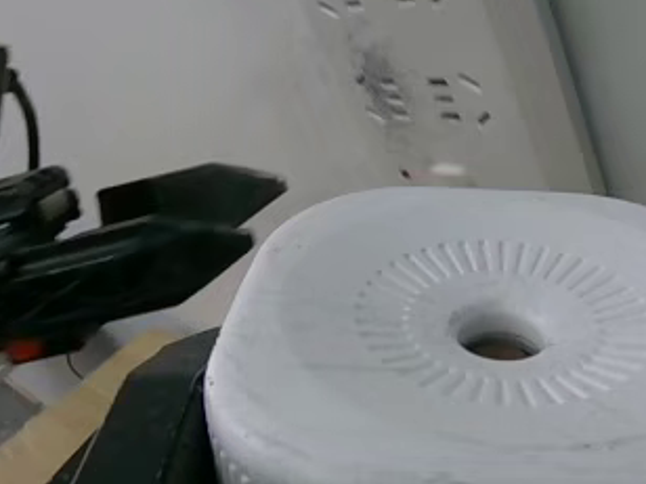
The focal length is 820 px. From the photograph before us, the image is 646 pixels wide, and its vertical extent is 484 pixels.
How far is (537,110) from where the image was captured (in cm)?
25.7

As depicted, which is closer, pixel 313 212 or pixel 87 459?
pixel 87 459

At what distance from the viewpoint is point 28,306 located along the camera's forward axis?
271mm

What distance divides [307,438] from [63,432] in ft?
2.268

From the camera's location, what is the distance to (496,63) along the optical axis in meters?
0.250

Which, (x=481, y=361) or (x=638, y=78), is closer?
(x=481, y=361)

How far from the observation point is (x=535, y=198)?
0.104m

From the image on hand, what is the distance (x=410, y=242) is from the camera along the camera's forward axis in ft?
0.313

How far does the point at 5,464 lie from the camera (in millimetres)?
707

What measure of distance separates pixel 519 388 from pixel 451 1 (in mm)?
197

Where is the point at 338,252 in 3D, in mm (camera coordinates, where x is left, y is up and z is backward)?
(-2, -1, -93)

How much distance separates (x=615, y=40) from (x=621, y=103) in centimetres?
2.2

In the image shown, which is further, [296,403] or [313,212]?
[313,212]

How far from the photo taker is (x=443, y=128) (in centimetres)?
28.0

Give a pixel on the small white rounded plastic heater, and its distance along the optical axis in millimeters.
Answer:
(504, 453), 62 millimeters

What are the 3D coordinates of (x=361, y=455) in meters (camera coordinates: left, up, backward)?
(-0.003, -0.017, -0.063)

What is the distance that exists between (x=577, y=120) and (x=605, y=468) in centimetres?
22.5

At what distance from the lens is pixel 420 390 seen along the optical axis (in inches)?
2.77
